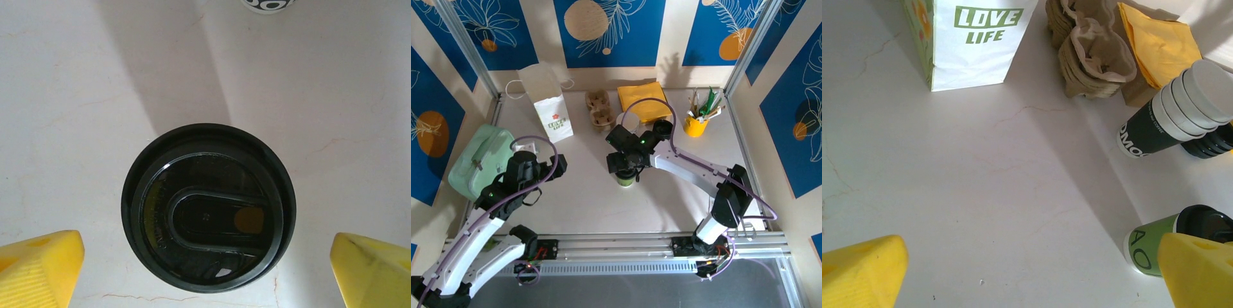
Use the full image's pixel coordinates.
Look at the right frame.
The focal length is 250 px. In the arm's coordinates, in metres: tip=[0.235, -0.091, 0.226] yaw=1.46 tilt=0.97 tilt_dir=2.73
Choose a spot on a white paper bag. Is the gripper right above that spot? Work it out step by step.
White paper bag: pixel (976, 39)
Going straight down, the gripper lands at: (954, 268)
Gap right in the image ≈ -0.017 m (as if seen from straight overhead; perspective puts the point's pixel right of the landing spot)
Gap up in the image ≈ 0.228 m
Image right, in the arm's axes = (cos(yaw), sin(yaw)) = (cos(1.46), sin(1.46)) = (0.111, 0.994)
Image up, in the arm's axes = (-sin(yaw), cos(yaw)) = (-0.994, 0.111)
Move = gap right · image right + gap up · image up = -0.017 · (0.111, 0.994) + 0.228 · (-0.994, 0.111) = (-0.229, 0.008) m
Goal = tip + move = (0.235, -0.091) + (-0.229, 0.008) = (0.006, -0.083) m
Distance to move = √((-0.229)² + 0.008²) = 0.229 m
Lined up (within 0.02 m)? 0.229 ≥ 0.02, so no
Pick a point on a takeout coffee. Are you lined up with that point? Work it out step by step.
Takeout coffee: pixel (1148, 245)
Going straight down, the gripper lands at: (954, 268)
Gap right in the image ≈ 0.217 m
Gap up in the image ≈ 0.023 m
Image right, in the arm's axes = (cos(yaw), sin(yaw)) = (cos(1.46), sin(1.46)) = (0.111, 0.994)
Image up, in the arm's axes = (-sin(yaw), cos(yaw)) = (-0.994, 0.111)
Move = gap right · image right + gap up · image up = 0.217 · (0.111, 0.994) + 0.023 · (-0.994, 0.111) = (0.001, 0.218) m
Goal = tip + move = (0.235, -0.091) + (0.001, 0.218) = (0.236, 0.127) m
Distance to move = √(0.001² + 0.218²) = 0.218 m
Lined up (within 0.02 m)? 0.218 ≥ 0.02, so no
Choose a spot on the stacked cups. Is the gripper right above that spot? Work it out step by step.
Stacked cups: pixel (1169, 119)
Going straight down, the gripper lands at: (954, 268)
Gap right in the image ≈ 0.241 m
Gap up in the image ≈ 0.177 m
Image right, in the arm's axes = (cos(yaw), sin(yaw)) = (cos(1.46), sin(1.46)) = (0.111, 0.994)
Image up, in the arm's axes = (-sin(yaw), cos(yaw)) = (-0.994, 0.111)
Move = gap right · image right + gap up · image up = 0.241 · (0.111, 0.994) + 0.177 · (-0.994, 0.111) = (-0.149, 0.259) m
Goal = tip + move = (0.235, -0.091) + (-0.149, 0.259) = (0.086, 0.168) m
Distance to move = √((-0.149)² + 0.259²) = 0.299 m
Lined up (within 0.02 m)? 0.299 ≥ 0.02, so no
